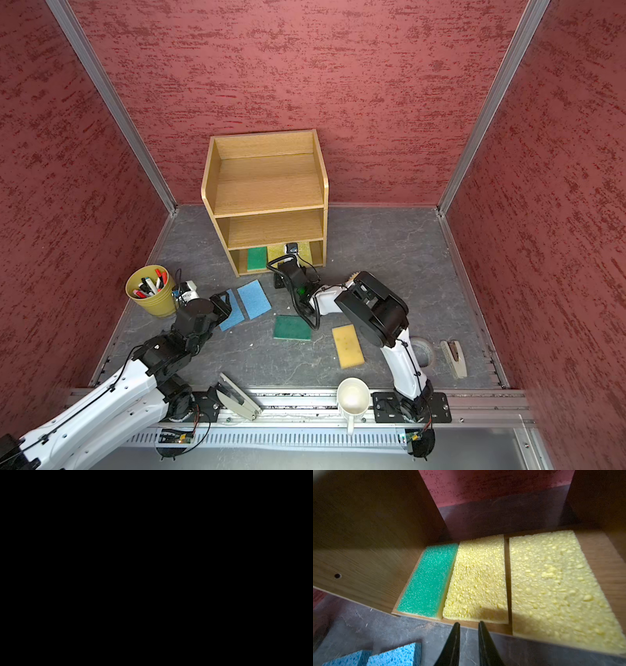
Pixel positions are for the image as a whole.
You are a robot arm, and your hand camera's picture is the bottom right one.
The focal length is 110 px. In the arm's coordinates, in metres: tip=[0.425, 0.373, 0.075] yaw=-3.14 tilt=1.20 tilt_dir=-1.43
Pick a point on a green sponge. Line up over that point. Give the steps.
Green sponge: pixel (428, 580)
Going straight down, the gripper lands at: (473, 634)
Offset right in the image ≈ -0.066 m
Offset up in the image ≈ 0.070 m
Image right, in the arm's axes = (cos(yaw), sin(yaw)) = (cos(-3.14), sin(-3.14)) = (-1.000, -0.002)
Image up, in the arm's axes = (-sin(yaw), cos(yaw)) = (0.002, -1.000)
Move = offset right × image right + offset up × image up = -0.066 × (-1.000, -0.002) + 0.070 × (0.002, -1.000) = (0.066, -0.070) m
Target = tip + move = (0.425, 0.373) + (0.066, -0.070) = (0.491, 0.303) m
Distance to move = √(0.066² + (-0.070)²) = 0.096 m
Lined up already (within 0.02 m)? 0.096 ≥ 0.02, so no
